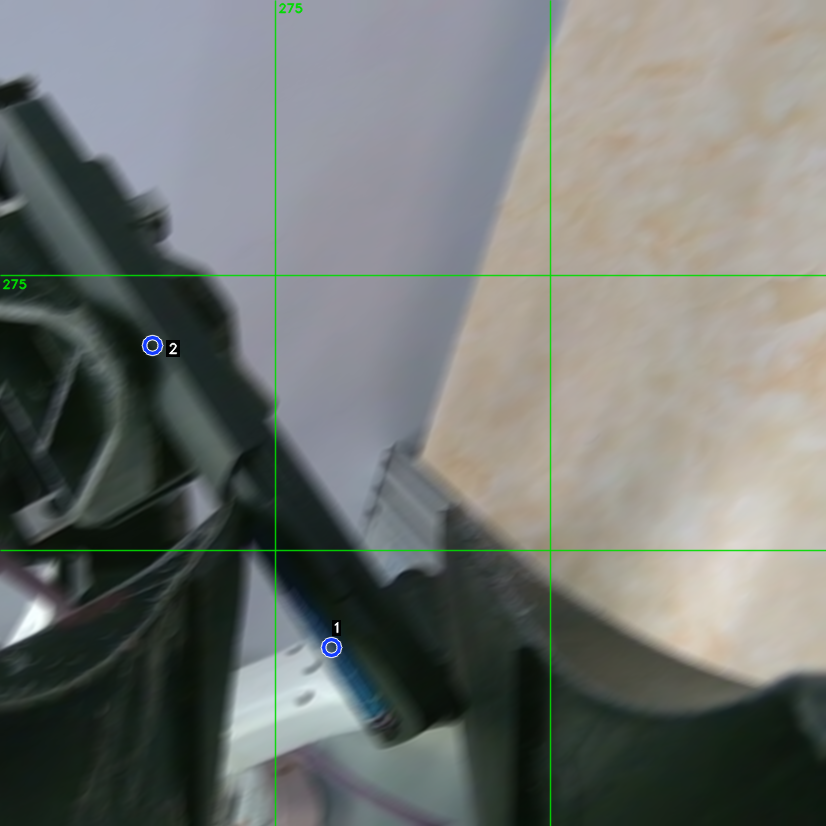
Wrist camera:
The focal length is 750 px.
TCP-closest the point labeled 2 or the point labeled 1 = the point labeled 1
